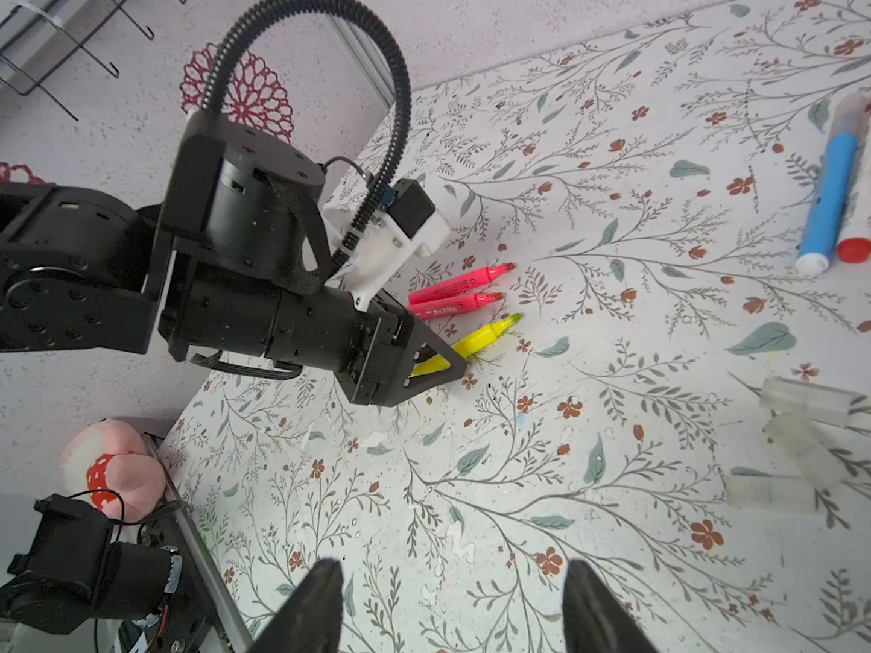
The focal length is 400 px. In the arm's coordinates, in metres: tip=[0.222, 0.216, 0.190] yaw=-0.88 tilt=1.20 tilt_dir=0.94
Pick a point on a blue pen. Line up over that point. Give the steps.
Blue pen: pixel (820, 237)
Where the gripper would land: (628, 637)
Gap right in the image ~ 0.163 m
Gap up in the image ~ 0.179 m
Image right, in the arm's axes = (cos(yaw), sin(yaw)) = (cos(-0.88), sin(-0.88)) = (0.637, -0.771)
Image up, in the arm's axes = (-sin(yaw), cos(yaw)) = (0.771, 0.637)
Move = gap right * image right + gap up * image up = 0.163 * (0.637, -0.771) + 0.179 * (0.771, 0.637) = (0.242, -0.012) m
New position = tip + move = (0.222, 0.216) + (0.242, -0.012) = (0.464, 0.204) m
Length of the move = sqrt(0.242**2 + (-0.012)**2) = 0.242 m
Lined up before the move (within 0.02 m)? 0.242 >= 0.02, so no
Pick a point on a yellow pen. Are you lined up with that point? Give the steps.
Yellow pen: pixel (485, 335)
Where the gripper would land: (628, 637)
Gap right in the image ~ -0.062 m
Gap up in the image ~ 0.208 m
Image right, in the arm's axes = (cos(yaw), sin(yaw)) = (cos(-0.88), sin(-0.88)) = (0.637, -0.771)
Image up, in the arm's axes = (-sin(yaw), cos(yaw)) = (0.771, 0.637)
Move = gap right * image right + gap up * image up = -0.062 * (0.637, -0.771) + 0.208 * (0.771, 0.637) = (0.121, 0.180) m
New position = tip + move = (0.222, 0.216) + (0.121, 0.180) = (0.343, 0.396) m
Length of the move = sqrt(0.121**2 + 0.180**2) = 0.217 m
Lined up (within 0.02 m)? 0.217 >= 0.02, so no
